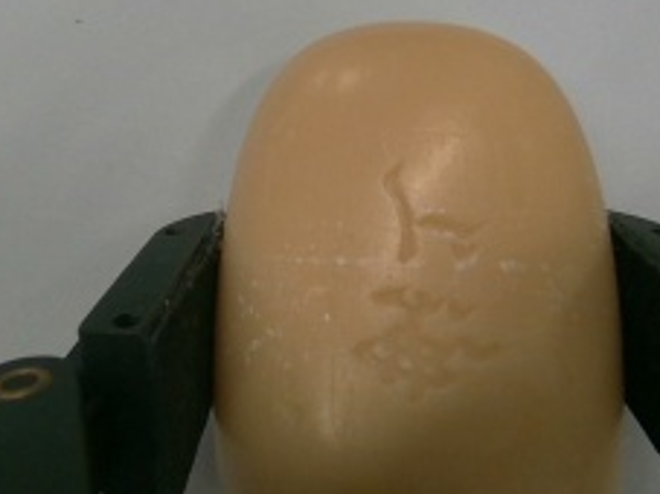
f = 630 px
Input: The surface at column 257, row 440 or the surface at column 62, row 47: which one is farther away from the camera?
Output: The surface at column 62, row 47.
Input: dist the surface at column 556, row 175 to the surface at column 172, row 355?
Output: Approximately 5.4 centimetres.
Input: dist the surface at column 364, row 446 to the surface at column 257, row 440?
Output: Approximately 1.4 centimetres.
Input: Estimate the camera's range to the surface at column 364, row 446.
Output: Approximately 7.2 centimetres.
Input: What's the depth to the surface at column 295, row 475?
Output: Approximately 7.4 centimetres.
